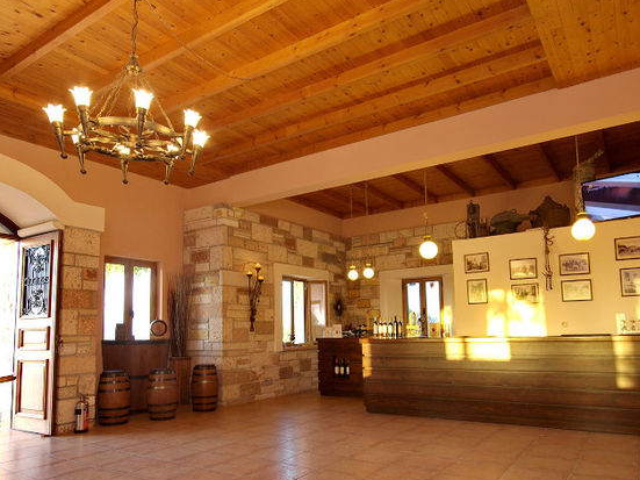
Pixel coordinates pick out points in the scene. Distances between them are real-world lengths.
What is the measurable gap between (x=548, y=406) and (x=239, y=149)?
190 inches

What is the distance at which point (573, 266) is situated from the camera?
6.77m

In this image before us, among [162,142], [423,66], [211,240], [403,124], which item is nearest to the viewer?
[162,142]

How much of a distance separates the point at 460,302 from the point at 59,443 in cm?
575

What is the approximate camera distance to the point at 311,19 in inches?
163

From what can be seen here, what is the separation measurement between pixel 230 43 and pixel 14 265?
13.6 feet

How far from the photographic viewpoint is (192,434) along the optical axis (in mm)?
5003

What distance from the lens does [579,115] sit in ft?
15.6

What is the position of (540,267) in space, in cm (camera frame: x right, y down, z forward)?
(323, 42, 704)

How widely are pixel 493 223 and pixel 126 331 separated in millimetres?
5690

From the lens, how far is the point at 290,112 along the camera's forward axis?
18.8ft

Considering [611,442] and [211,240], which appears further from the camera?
[211,240]

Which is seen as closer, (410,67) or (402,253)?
(410,67)

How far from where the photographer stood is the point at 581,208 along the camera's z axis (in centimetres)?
587

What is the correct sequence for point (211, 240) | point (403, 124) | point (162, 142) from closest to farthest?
1. point (162, 142)
2. point (403, 124)
3. point (211, 240)

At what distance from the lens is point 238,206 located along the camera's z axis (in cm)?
749

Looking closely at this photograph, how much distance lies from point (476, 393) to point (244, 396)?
3.49 meters

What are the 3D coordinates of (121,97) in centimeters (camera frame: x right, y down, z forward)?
(-205, -146, 520)

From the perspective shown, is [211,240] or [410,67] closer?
[410,67]

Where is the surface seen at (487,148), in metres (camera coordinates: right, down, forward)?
(1.80, -0.97, 5.30)

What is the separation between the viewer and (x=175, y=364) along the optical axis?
22.6 feet

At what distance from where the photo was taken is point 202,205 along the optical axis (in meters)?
7.70

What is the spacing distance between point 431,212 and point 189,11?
6.26 meters
